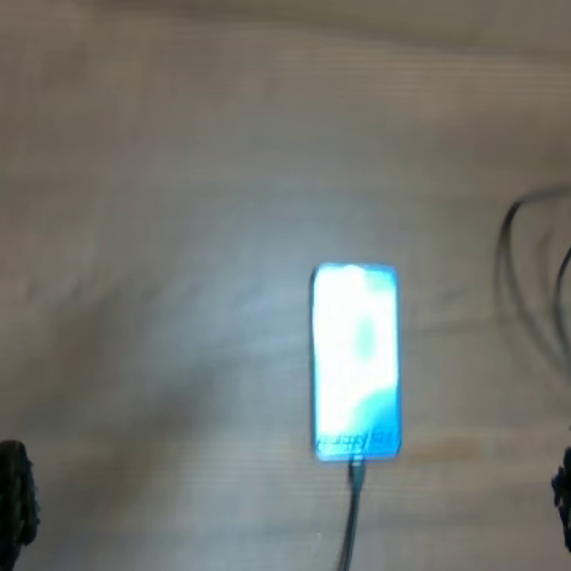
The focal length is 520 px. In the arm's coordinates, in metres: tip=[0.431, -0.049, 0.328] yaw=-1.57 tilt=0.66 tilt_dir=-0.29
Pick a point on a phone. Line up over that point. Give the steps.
Phone: pixel (356, 351)
Going straight down, the gripper lands at: (190, 395)
Offset right in the picture ~ 0.137 m
Offset up in the picture ~ 0.038 m
Picture right, in the arm's axes = (cos(yaw), sin(yaw)) = (cos(-1.57), sin(-1.57)) = (0.001, -1.000)
Picture up, in the arm's axes = (-sin(yaw), cos(yaw)) = (1.000, 0.001)
Move = offset right * picture right + offset up * picture up = 0.137 * (0.001, -1.000) + 0.038 * (1.000, 0.001) = (0.038, -0.137) m
Goal = tip + move = (0.431, -0.049) + (0.038, -0.137) = (0.469, -0.186) m
Distance to move = sqrt(0.038**2 + (-0.137)**2) = 0.142 m
Lined up already (within 0.02 m)? 0.142 >= 0.02, so no
